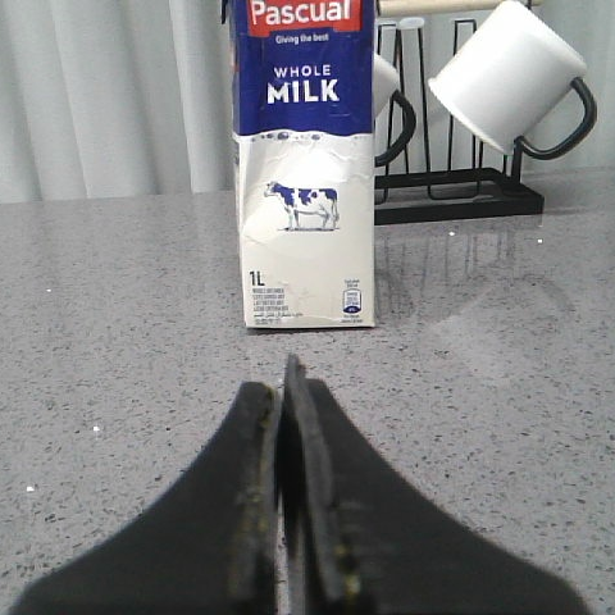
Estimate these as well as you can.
How much do the fingers need to go left or right to get in line with the cup at (515, 69)? Round it. Tell me briefly.
Approximately 18 cm to the right.
Which way and how far, horizontally and vertically, to line the fingers up with the carton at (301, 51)? Round it. Tell me briefly.
About 1 cm to the right and 7 cm up.
In this picture, how far from the camera is the carton? Round it. Tell me briefly.
Roughly 31 cm from the viewpoint.
in gripper frame, up/down to the cup at (515, 69)? Round it. Tell me briefly.
Around 5 cm up, I think.
How far forward must the end effector still travel before its fingertips come level with the cup at (515, 69)? Round it. Tell me briefly.
About 40 cm along the axis.
